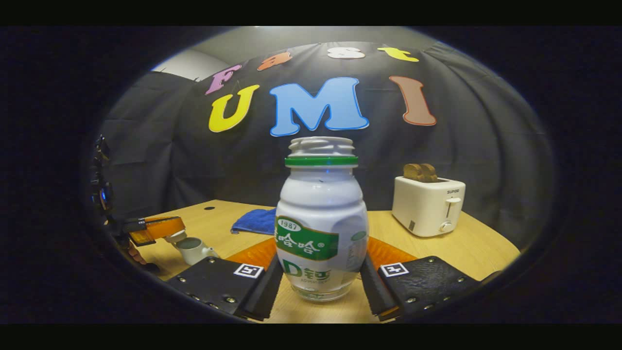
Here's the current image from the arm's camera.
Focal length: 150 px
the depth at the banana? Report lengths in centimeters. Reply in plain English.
I'd need a view that shows the banana, and this one doesn't.
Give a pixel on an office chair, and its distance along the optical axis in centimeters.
I can't spot any office chair.
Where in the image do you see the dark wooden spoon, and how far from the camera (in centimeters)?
I don't see a dark wooden spoon.
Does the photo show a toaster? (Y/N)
Y
